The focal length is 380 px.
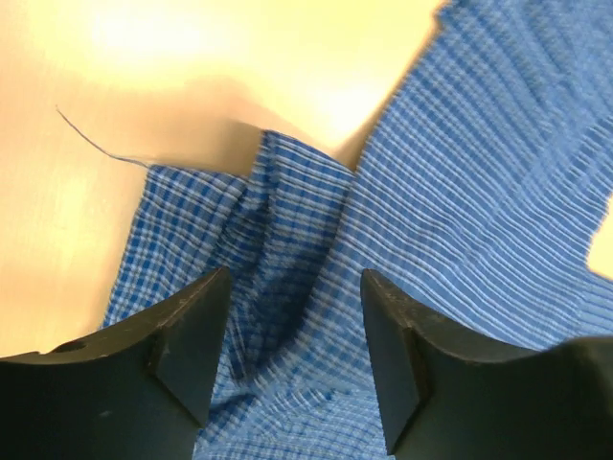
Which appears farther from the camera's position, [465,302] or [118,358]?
[465,302]

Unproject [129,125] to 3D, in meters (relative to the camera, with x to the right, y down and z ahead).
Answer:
(-0.080, -0.049, 0.165)

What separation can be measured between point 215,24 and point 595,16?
20.8cm

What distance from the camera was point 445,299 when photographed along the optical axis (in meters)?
0.204

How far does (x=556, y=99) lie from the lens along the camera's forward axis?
0.714 ft

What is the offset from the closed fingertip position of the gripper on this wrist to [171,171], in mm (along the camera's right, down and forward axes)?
(-53, -44, 11)

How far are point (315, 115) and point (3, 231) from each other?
15.2 centimetres

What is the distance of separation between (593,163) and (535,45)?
0.299ft

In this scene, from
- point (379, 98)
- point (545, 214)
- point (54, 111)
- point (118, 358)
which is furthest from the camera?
point (545, 214)

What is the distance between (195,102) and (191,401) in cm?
12.7

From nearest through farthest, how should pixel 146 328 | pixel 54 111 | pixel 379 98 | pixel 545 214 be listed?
1. pixel 146 328
2. pixel 54 111
3. pixel 379 98
4. pixel 545 214

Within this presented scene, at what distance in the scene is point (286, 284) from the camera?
0.579ft

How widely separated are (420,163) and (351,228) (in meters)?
0.058

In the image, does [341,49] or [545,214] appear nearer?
[341,49]

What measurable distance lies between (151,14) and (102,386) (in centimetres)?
15.3

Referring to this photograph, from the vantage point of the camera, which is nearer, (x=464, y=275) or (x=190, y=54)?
(x=190, y=54)

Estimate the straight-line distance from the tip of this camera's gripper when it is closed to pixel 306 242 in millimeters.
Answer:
27

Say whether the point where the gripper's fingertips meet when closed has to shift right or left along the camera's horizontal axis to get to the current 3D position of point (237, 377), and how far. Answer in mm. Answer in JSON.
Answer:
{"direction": "left", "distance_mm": 30}

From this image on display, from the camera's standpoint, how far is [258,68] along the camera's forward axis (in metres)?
0.171

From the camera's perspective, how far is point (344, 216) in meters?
0.174

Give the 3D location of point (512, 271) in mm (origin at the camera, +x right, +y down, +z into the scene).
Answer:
(127, 23, 232)

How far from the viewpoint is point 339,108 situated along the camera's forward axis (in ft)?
0.616

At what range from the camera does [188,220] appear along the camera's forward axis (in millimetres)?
163

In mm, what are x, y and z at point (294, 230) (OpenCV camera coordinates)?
(-7, -2, 168)

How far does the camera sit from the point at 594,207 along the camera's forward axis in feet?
0.820

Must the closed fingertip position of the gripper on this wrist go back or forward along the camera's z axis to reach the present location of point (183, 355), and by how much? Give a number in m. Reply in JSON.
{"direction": "back", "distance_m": 0.054}

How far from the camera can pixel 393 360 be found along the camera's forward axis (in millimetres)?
94
